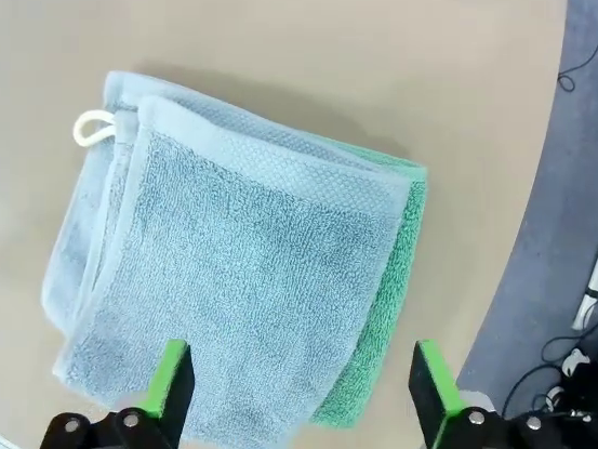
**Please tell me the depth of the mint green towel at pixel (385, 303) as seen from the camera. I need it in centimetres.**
21.7 cm.

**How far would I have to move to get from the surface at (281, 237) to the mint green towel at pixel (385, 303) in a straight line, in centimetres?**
7.0 cm.

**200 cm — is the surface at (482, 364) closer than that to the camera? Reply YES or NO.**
YES.

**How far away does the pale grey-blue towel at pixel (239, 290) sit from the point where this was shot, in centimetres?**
21.2 cm.

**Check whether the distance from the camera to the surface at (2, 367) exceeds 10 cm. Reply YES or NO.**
YES.

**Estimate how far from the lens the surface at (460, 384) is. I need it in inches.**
47.9 in.

